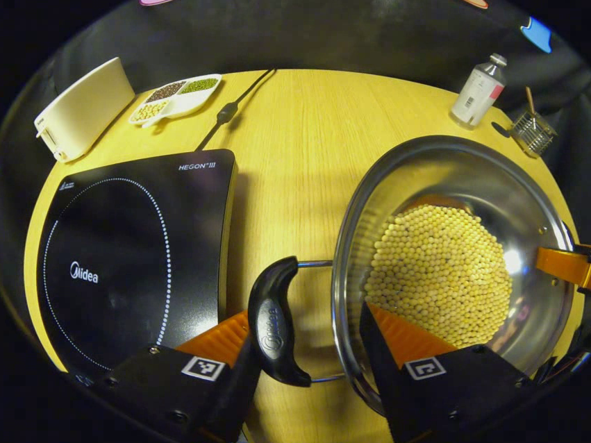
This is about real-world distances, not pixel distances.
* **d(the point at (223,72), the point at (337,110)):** 29.8 centimeters
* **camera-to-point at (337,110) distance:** 27.8 centimeters
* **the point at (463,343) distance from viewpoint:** 12.3 centimeters
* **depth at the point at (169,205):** 14.6 centimeters
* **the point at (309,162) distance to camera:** 22.7 centimeters
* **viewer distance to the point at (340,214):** 19.8 centimeters
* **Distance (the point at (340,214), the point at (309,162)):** 7.4 centimeters
